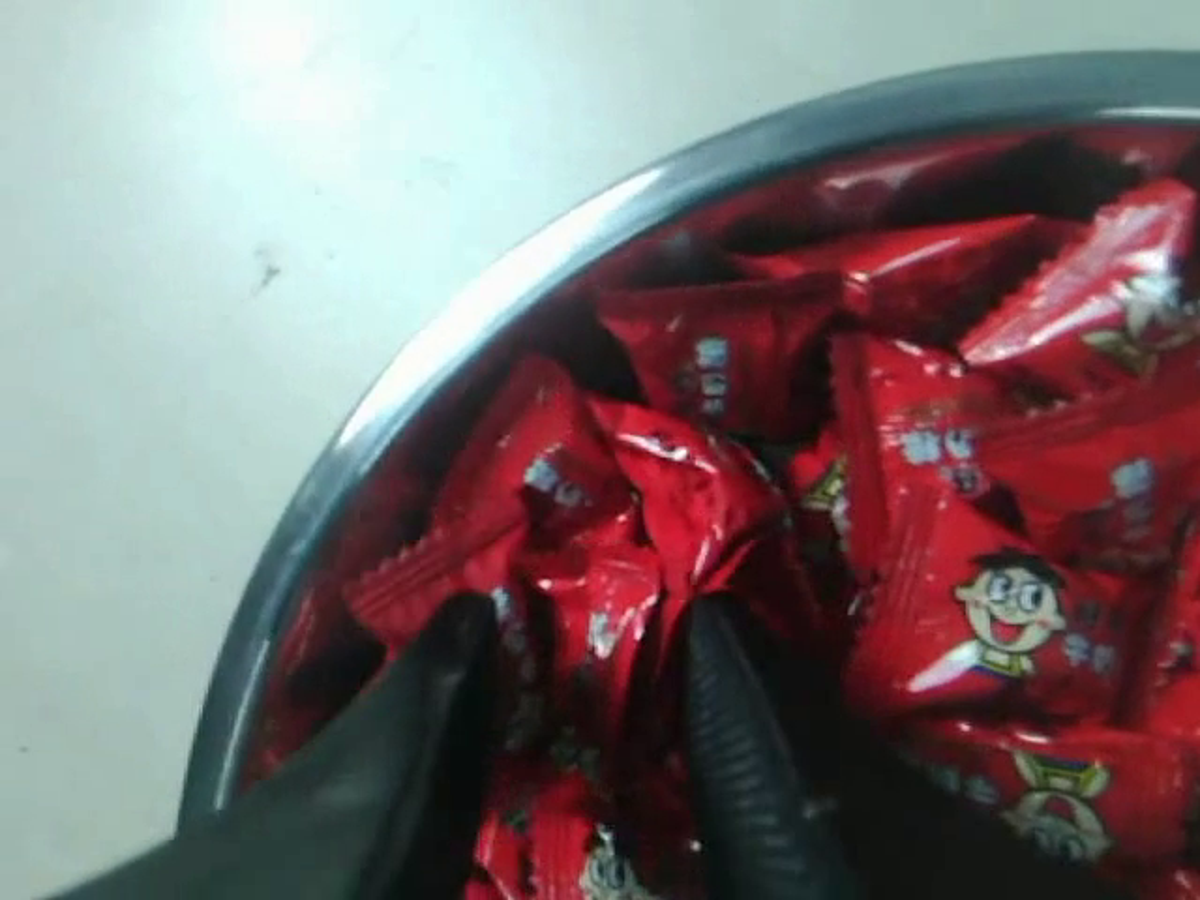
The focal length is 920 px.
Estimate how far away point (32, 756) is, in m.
0.195
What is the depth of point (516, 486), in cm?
13.6
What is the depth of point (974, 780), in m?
0.115
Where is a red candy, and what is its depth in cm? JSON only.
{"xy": [1094, 319], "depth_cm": 11.3}
